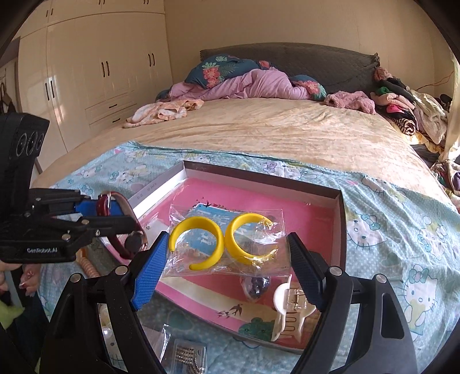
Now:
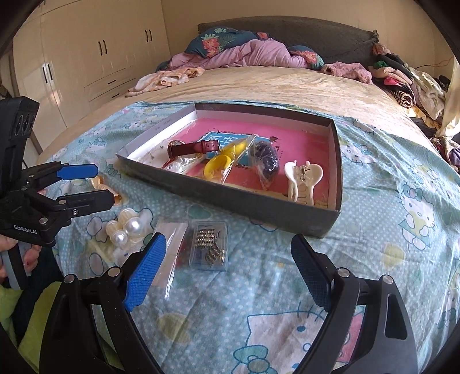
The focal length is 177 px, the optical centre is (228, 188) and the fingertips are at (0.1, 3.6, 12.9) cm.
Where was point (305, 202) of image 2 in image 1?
[292, 337]
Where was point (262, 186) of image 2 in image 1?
[249, 301]
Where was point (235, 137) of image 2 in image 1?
[225, 216]
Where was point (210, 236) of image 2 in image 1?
[189, 356]
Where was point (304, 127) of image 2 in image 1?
[306, 198]
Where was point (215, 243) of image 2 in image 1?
[195, 362]
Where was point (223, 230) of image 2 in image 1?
[202, 350]
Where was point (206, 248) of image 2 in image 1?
[185, 365]
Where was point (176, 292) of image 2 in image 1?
out of view
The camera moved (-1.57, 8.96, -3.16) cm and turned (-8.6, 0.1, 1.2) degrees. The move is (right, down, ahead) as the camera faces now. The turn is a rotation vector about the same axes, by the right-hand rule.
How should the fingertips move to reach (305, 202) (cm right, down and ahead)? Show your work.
Match in image 1: (292, 337)
Lens distortion: too large to triangulate
Estimated depth ≈ 14.9 cm
Right of the camera ≈ 7.0 cm
Down from the camera ≈ 1.3 cm
Offset = (right, down, depth) - fingertips = (7.0, 1.3, 14.9) - (0.1, 3.6, 12.9) = (6.9, -2.3, 2.0) cm
Is that point where the fingertips would close? no
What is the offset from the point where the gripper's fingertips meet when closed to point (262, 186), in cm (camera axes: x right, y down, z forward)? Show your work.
Match in image 1: (249, 301)
Lens distortion: too large to triangulate
Estimated depth ≈ 19.3 cm
Right of the camera = (x - centre x) * depth / focal length = (262 - 228) * 19.3 / 177 = 3.7 cm
Down from the camera = (y - centre y) * depth / focal length = (186 - 188) * 19.3 / 177 = -0.2 cm
Offset = (right, down, depth) - fingertips = (3.7, -0.2, 19.3) - (0.1, 3.6, 12.9) = (3.6, -3.8, 6.4) cm
Is that point where the fingertips would close? no
